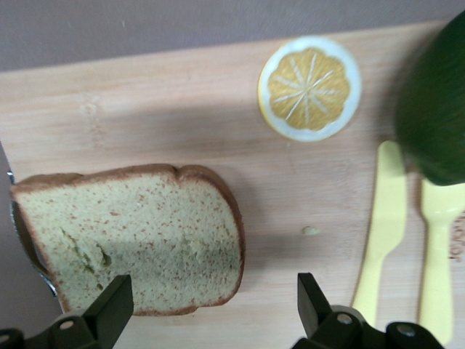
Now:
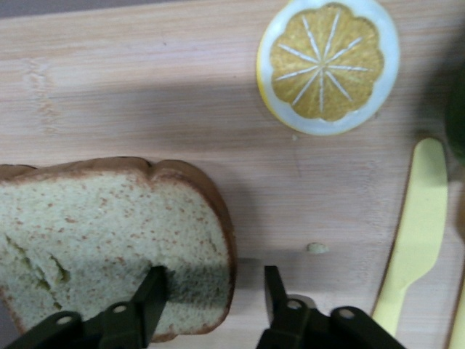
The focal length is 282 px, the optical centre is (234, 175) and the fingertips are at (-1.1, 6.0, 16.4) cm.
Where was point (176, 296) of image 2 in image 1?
[197, 274]
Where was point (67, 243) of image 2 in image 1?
[110, 233]
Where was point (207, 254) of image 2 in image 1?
[222, 237]
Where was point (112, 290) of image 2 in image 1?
[144, 271]
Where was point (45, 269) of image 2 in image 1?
[92, 255]
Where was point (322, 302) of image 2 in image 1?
[317, 276]
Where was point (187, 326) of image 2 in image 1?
[206, 299]
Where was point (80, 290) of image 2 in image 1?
[118, 272]
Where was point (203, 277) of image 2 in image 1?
[219, 256]
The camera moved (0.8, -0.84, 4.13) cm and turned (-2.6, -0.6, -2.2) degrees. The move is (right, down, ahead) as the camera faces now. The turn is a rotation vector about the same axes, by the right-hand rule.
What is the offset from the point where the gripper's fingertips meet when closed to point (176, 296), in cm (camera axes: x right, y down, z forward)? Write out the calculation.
In image 1: (197, 274)
Lens distortion: small
Corrected for the turn = (197, 274) rotated by (2.6, 0.6, 2.2) degrees = (197, 258)
Shift in y = 258 - 296 = -38 px
Pixels from centre = 258 - 175 = 83 px
Depth = (focal length · move down - pixels from centre · move ahead) / shift = (282 · (-0.84) - 83 · 4.13) / (-38) = (-236.88 - 342.79) / (-38) = -579.67 / (-38) = 15.3 cm
Right of the camera = (x - centre x) · depth / focal length = (176 - 234) · 15.3 / 282 = -3.1 cm
Down from the camera = (y - centre y) · depth / focal length = (296 - 175) · 15.3 / 282 = 6.6 cm
Offset = (right, down, depth) - fingertips = (-3.1, 6.6, 15.3) - (-1.1, 6.0, 16.4) = (-2.0, 0.6, -1.1) cm
Would the fingertips close on that exact spot? maybe
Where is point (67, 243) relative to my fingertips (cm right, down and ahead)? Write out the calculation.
In image 1: (110, 233)
Lens distortion: small
Corrected for the turn = (110, 233) rotated by (2.6, 0.6, 2.2) degrees = (113, 215)
Shift in x = 113 - 67 = 46 px
Pixels from centre = 113 - 234 = -121 px
Depth = (focal length · move right - pixels from centre · move ahead) / shift = (282 · 0.8 - (-121) · 4.13) / 46 = (225.6 - (-499.73)) / 46 = 725.33 / 46 = 15.8 cm
Right of the camera ≈ -9.5 cm
Down from the camera ≈ 3.9 cm
Offset = (right, down, depth) - fingertips = (-9.5, 3.9, 15.8) - (-1.1, 6.0, 16.4) = (-8.4, -2.1, -0.6) cm
Would the fingertips close on that exact spot? no
